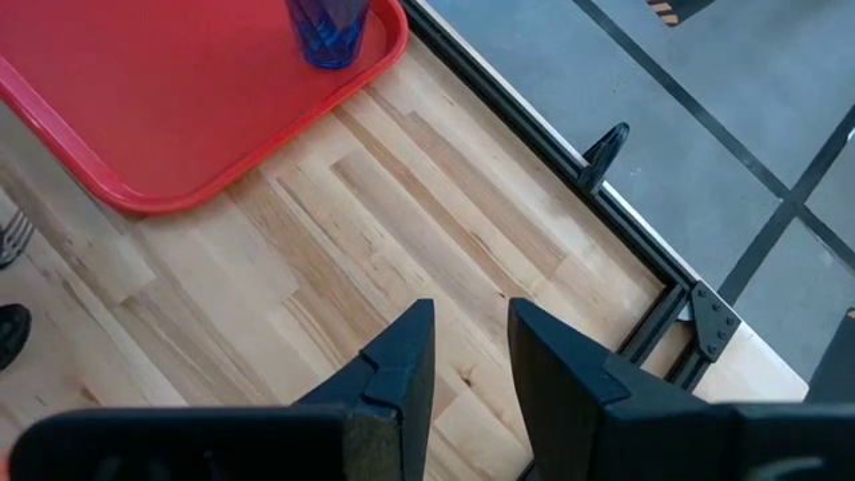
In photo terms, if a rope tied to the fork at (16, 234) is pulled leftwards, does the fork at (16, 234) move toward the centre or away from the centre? away from the centre
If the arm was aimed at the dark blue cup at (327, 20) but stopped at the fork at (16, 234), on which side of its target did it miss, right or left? left
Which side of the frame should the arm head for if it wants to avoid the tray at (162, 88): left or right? right
